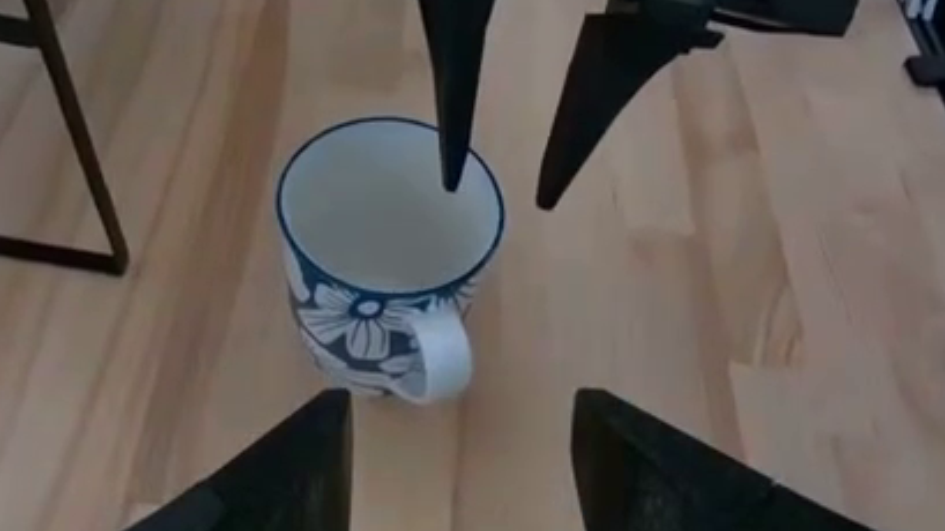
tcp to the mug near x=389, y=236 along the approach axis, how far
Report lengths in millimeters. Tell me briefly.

187 millimetres along the approach axis.

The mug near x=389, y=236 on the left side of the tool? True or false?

true

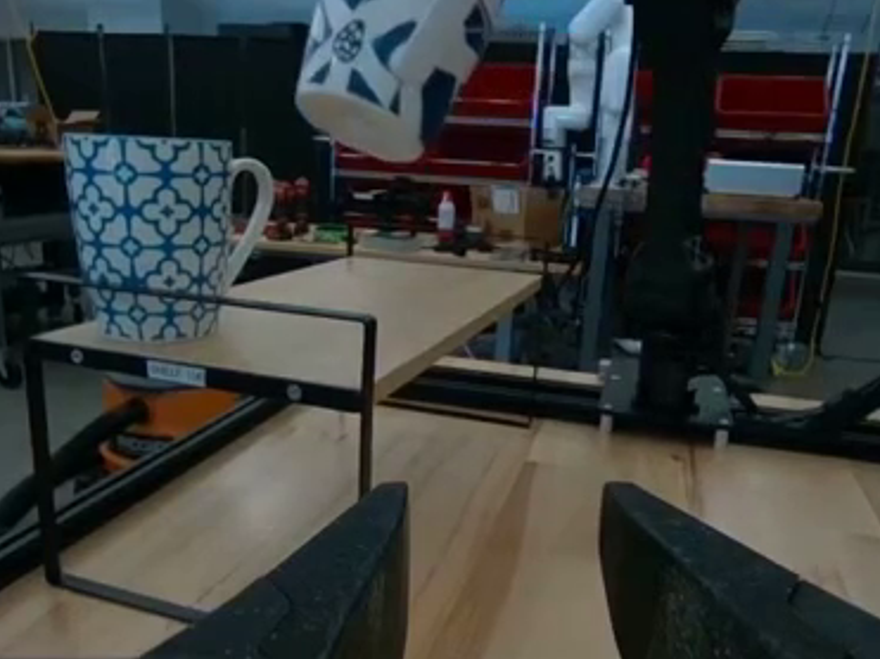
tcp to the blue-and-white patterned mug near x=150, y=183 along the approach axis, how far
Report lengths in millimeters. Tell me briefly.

297 millimetres along the approach axis.

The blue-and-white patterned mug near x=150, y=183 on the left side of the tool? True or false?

true

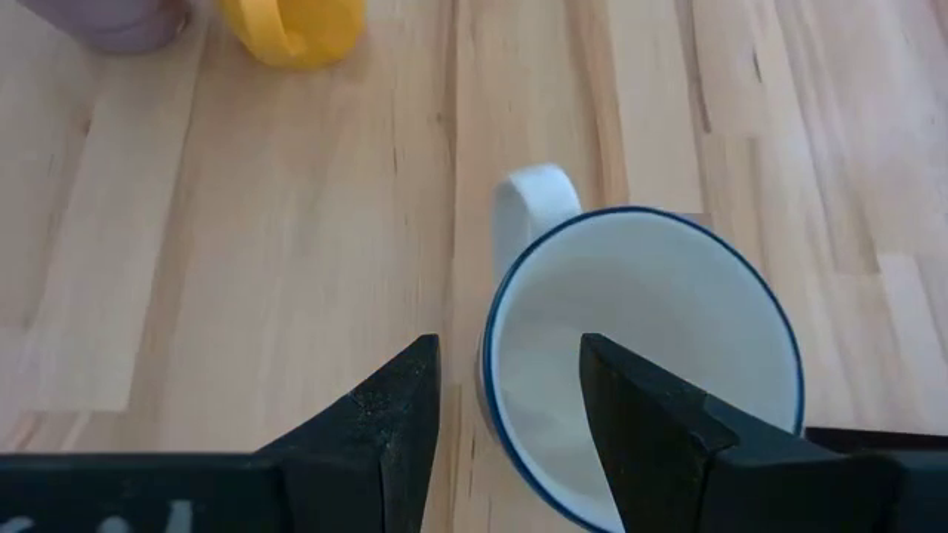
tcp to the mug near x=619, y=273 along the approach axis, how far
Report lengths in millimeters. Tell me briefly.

44 millimetres along the approach axis.

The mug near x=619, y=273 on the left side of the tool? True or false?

false

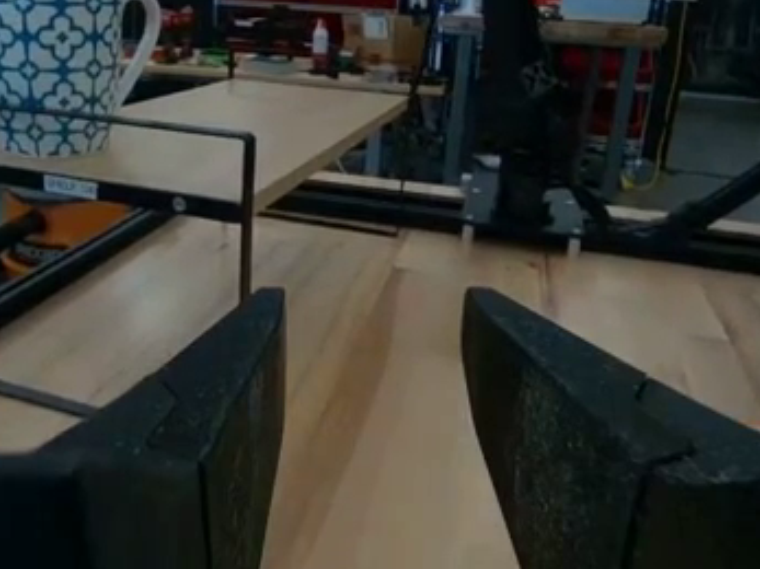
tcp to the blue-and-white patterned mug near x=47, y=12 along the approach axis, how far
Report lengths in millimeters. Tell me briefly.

297 millimetres along the approach axis.

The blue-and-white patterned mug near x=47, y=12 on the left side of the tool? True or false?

true

